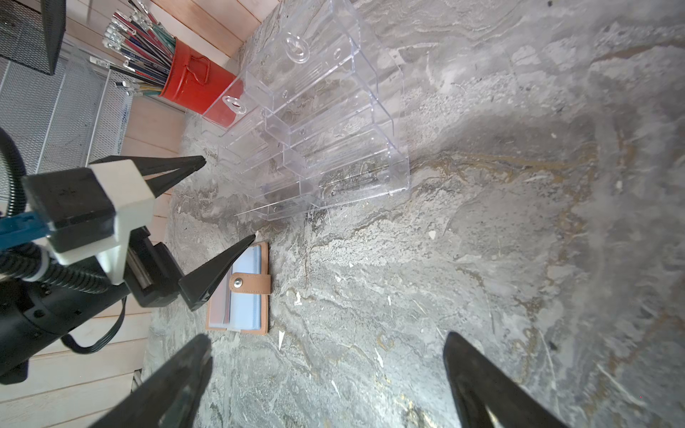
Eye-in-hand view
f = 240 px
which of point (370, 345) and point (547, 338) does the camera see from farther away
point (370, 345)
which of point (405, 76) and point (520, 321) does the camera see from farther away
point (405, 76)
which of point (264, 267) and point (88, 54) does the camera see from farther away
point (88, 54)
Please report the distance between the lens and point (447, 307). Roughly is fine. Say it as you would aloud.
one hundred sixty-four millimetres
